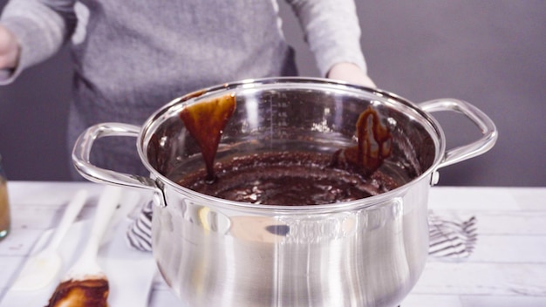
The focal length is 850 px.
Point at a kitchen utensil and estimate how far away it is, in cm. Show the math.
Pixel: (51, 253)
Edge pixels: (26, 290), (85, 190)
Apparent size = sqrt((85 - 26)^2 + (290 - 190)^2) = 116 px
Physical size ≈ 11.0 cm
Depth = focal length * physical size / apparent size = 850 * 11.0 / 116 = 80.6 cm
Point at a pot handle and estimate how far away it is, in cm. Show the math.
Pixel: (103, 173)
Edge pixels: (80, 134), (160, 192)
Apparent size = sqrt((160 - 80)^2 + (192 - 134)^2) = 99 px
Physical size ≈ 7.7 cm
Depth = focal length * physical size / apparent size = 850 * 7.7 / 99 = 66.1 cm
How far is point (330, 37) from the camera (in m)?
1.062
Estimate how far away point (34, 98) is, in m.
1.174
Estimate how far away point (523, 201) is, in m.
0.909
